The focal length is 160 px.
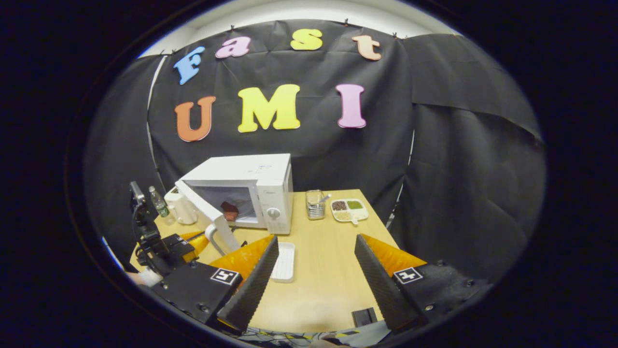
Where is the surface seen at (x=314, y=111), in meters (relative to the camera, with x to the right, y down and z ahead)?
(0.017, -0.420, 0.797)

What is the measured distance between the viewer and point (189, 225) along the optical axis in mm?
521

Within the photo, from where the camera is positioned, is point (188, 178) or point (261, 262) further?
point (188, 178)

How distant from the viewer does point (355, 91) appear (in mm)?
737

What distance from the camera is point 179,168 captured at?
0.80 m

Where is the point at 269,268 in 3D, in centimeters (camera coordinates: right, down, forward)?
(-3.4, 8.4, 10.4)

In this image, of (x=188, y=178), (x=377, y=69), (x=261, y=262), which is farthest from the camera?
(x=377, y=69)

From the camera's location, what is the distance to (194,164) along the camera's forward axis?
32.08 inches

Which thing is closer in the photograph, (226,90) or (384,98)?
(226,90)

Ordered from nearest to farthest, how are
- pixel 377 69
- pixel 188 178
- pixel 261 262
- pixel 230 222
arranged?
1. pixel 261 262
2. pixel 188 178
3. pixel 230 222
4. pixel 377 69

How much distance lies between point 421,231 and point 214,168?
1.28 meters

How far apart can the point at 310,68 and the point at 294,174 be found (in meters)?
0.74

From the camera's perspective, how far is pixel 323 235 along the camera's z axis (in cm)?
56.3

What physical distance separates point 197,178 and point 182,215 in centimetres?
24.8

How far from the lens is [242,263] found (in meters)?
0.09

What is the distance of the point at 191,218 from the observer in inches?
20.32

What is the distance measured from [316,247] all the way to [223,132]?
84.7cm

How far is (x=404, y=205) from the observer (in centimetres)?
101.4

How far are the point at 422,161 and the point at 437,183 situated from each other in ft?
0.66

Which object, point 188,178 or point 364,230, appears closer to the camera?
point 188,178

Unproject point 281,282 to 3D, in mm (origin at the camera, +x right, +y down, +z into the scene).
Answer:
(-86, 348, 348)

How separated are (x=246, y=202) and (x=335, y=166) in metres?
0.56

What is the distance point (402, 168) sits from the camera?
3.157 feet
